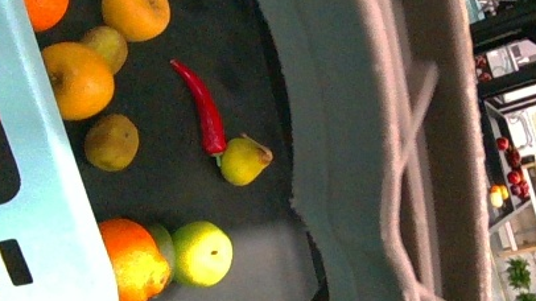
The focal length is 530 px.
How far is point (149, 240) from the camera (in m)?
0.524
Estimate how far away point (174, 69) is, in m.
0.756
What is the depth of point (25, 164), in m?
0.212
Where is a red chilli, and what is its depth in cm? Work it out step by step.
Position in the image: (214, 143)
Endpoints: (187, 67), (220, 154)
Span in pixels = √((220 − 187)² + (154 − 67)²) = 93 px
Actual span ≈ 13.4 cm
Distance from the camera = focal length × actual span ÷ span in pixels = 530 × 13.4 ÷ 93 = 76.4 cm
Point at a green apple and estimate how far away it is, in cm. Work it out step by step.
Position in the image: (202, 246)
Endpoints: (202, 221), (202, 285)
Span in pixels = 285 − 221 = 64 px
Actual span ≈ 7.7 cm
Distance from the camera = focal length × actual span ÷ span in pixels = 530 × 7.7 ÷ 64 = 63.8 cm
